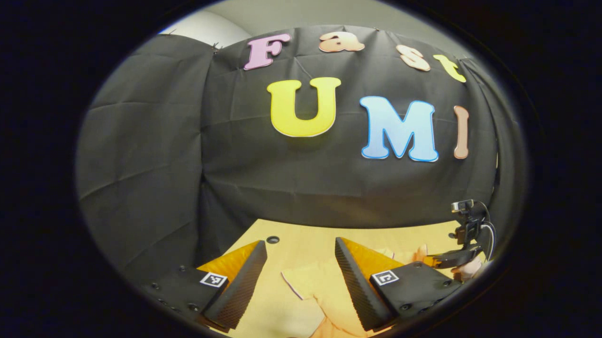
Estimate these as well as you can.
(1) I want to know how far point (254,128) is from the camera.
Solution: 791 mm
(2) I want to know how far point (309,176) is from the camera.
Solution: 717 mm
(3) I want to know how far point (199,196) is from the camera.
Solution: 852 mm
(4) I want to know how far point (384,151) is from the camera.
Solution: 618 mm
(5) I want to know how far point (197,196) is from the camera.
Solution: 829 mm
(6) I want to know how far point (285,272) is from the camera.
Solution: 398 mm
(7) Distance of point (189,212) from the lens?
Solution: 730 mm
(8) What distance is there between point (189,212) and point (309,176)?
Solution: 797 mm
